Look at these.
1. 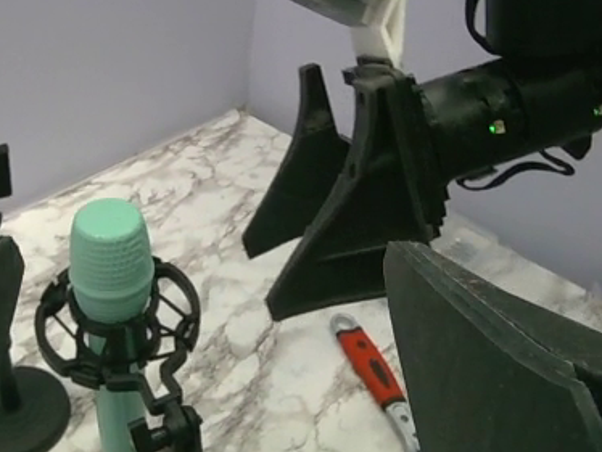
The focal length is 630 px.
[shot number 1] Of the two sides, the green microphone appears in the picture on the left.
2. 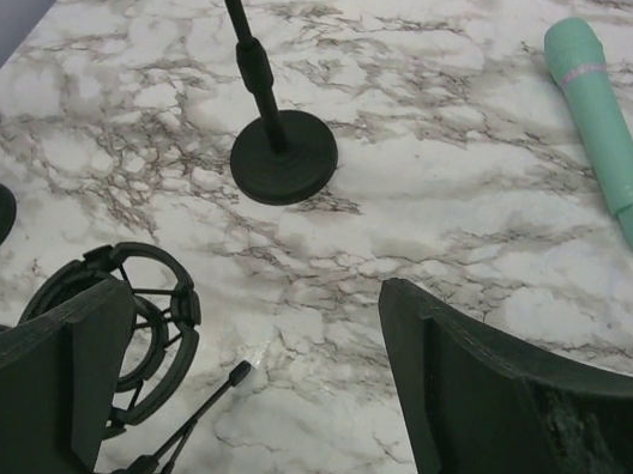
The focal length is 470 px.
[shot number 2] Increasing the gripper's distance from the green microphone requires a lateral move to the left.
